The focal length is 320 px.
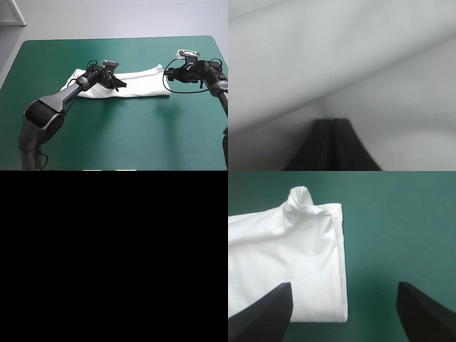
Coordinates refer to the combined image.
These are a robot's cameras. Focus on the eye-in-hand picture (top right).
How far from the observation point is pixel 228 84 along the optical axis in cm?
10.7

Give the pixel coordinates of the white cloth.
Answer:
(320,33)

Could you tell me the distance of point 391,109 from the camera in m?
0.14

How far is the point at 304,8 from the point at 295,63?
0.02 m

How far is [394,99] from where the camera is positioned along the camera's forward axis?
0.14m

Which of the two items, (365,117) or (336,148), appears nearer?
(336,148)

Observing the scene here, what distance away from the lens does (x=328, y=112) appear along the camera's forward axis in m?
0.13

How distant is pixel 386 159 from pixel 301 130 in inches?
1.43

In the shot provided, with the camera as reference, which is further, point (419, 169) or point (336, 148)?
point (419, 169)

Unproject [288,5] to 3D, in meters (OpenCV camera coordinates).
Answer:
(-0.020, -0.031, 0.120)

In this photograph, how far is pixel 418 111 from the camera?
13.8cm

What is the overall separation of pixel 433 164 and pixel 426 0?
6.7 cm

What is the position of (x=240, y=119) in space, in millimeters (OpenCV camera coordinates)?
(-34, 11, 109)

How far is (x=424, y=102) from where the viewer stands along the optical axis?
139mm

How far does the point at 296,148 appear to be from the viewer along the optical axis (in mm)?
128

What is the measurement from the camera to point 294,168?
8.5 cm

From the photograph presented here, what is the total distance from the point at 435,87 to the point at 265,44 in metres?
0.07
